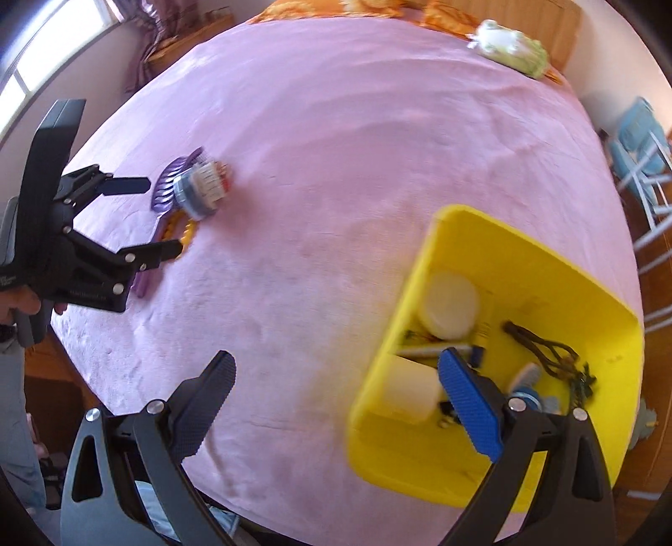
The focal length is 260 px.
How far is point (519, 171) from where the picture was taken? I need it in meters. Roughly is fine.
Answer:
around 0.36 m
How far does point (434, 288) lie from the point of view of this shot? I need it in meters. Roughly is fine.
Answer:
around 0.27 m
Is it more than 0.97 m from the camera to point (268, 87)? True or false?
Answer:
false
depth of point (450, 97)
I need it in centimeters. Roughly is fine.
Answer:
around 43 cm
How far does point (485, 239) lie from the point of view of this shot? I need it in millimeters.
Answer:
around 217 mm
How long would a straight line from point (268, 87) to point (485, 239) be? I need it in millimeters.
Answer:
around 540 mm
